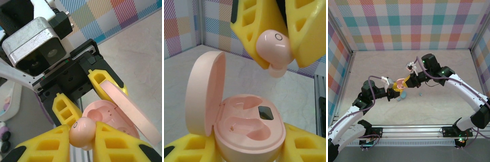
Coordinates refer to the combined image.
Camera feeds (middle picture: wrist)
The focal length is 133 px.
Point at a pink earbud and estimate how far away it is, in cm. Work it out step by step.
Location: (274, 44)
Edge pixels: (263, 59), (289, 44)
Size in the image = √((289 - 263)² + (59 - 44)²) = 30 px
Real size ≈ 1.4 cm
Depth = focal length × real size / size in the image = 133 × 1.4 / 30 = 6.2 cm
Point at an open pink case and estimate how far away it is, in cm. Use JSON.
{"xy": [244, 131], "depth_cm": 7.1}
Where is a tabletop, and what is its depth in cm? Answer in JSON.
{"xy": [173, 98], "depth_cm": 44.2}
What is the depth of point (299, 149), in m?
0.058
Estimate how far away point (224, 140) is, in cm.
6.1
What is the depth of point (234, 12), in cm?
9.0
